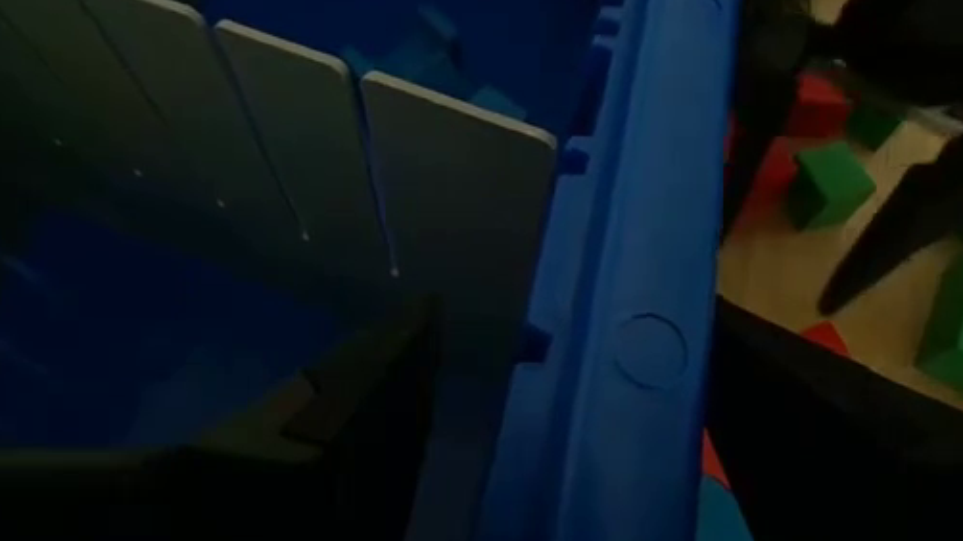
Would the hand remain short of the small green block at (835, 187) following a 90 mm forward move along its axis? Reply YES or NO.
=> YES
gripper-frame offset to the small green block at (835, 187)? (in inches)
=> 5.6 to the right, then 1.3 down, then 7.2 forward
